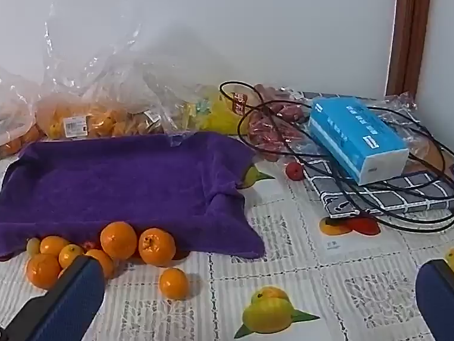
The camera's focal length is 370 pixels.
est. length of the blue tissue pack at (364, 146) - 175 mm
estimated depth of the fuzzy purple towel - 526 mm
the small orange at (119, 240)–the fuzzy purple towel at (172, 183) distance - 161 mm
